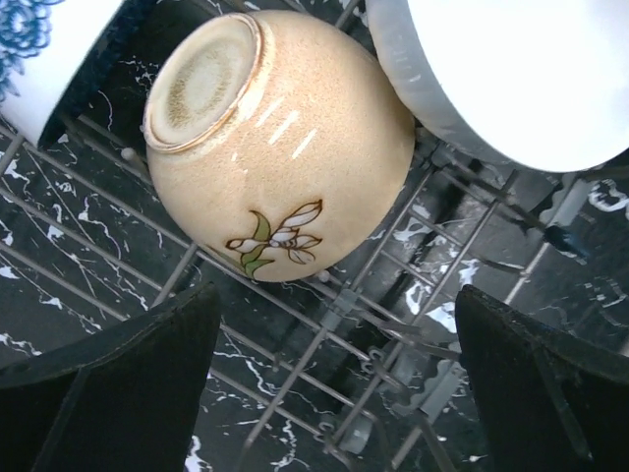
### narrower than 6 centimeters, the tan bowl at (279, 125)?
No.

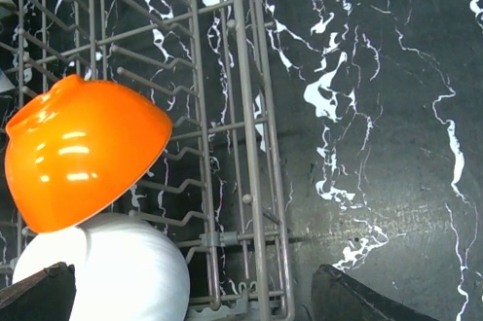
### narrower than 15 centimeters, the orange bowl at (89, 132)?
Yes.

